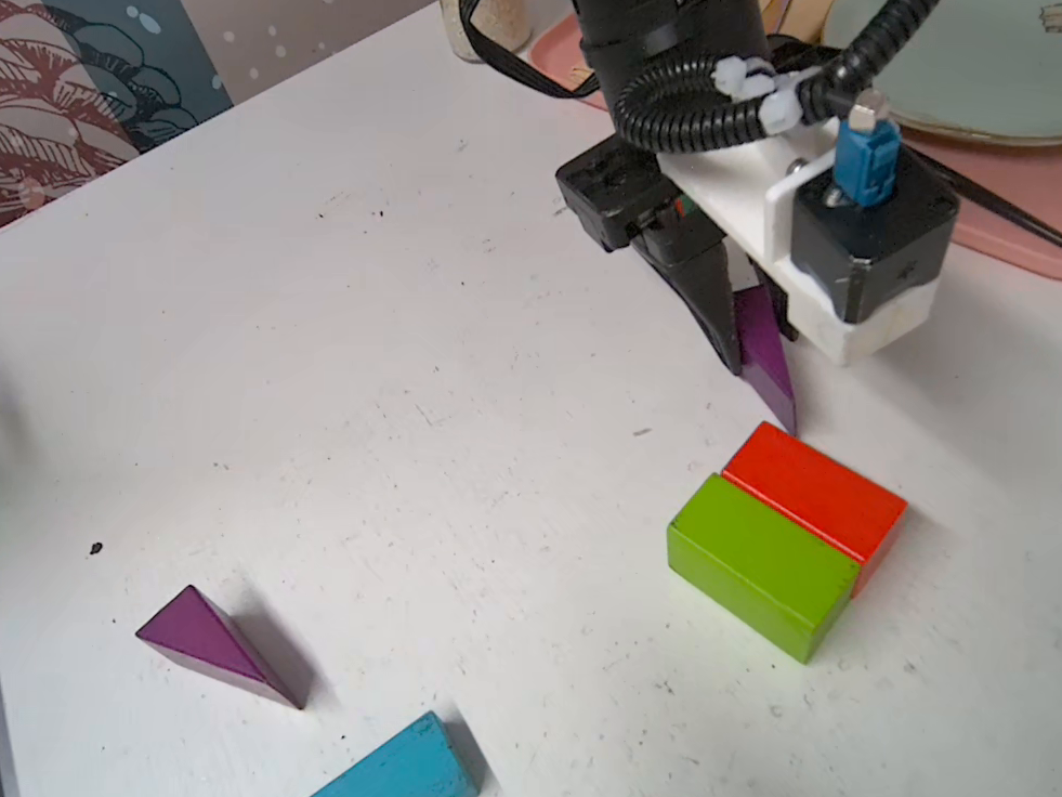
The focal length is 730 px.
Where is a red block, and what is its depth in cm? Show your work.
Pixel: (784, 474)
Opposite edges: (748, 439), (885, 551)
Apparent span = √((885 - 748)² + (551 - 439)²) = 177 px
True span ≈ 6.1 cm
Distance from the camera = focal length · true span / apparent span = 730 · 6.1 / 177 = 25.2 cm
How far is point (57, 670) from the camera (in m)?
0.312
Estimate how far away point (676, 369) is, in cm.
34.1
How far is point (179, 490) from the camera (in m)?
0.354
